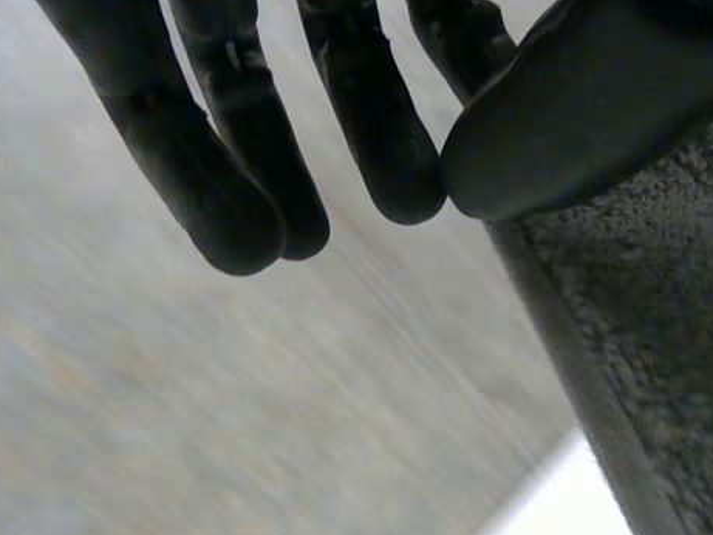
The surface at [139, 186] has a depth from the camera of 26.6 in.
The surface at [177, 371] has a depth from the camera of 25.8 in.
From where the picture was taken, the surface at [269, 419] is about 26.1 in away.
The estimated depth of the surface at [446, 299] from the camera is 28.1 in.
Relative to the camera, the surface at [130, 220] sits at a depth of 26.3 in.
The distance of the surface at [443, 478] from the surface at [582, 472] is about 6.1 in.
